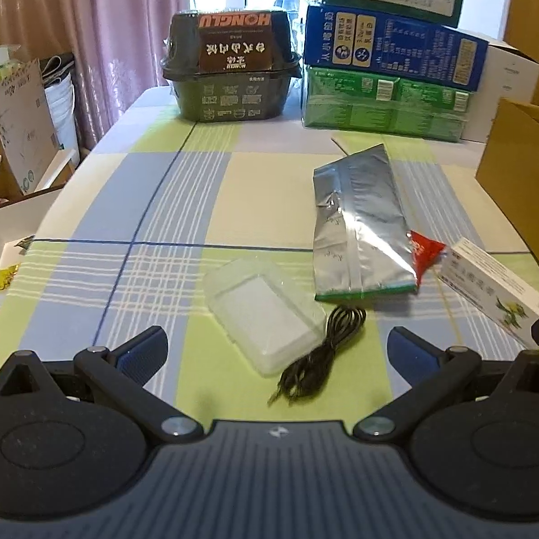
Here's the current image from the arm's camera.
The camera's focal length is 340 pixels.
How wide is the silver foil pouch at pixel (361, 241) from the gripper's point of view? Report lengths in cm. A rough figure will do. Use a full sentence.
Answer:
From the image, the width of the silver foil pouch at pixel (361, 241) is estimated at 8 centimetres.
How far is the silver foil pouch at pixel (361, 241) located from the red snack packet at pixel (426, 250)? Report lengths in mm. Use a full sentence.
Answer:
The 3D distance between the silver foil pouch at pixel (361, 241) and the red snack packet at pixel (426, 250) comes to 73 millimetres.
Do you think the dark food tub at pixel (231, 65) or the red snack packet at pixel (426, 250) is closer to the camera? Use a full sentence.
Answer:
In this photo, of the dark food tub at pixel (231, 65) and the red snack packet at pixel (426, 250), the one closer to the camera is the red snack packet.
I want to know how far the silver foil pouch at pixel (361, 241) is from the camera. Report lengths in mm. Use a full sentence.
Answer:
The range from the camera to the silver foil pouch at pixel (361, 241) is 263 millimetres.
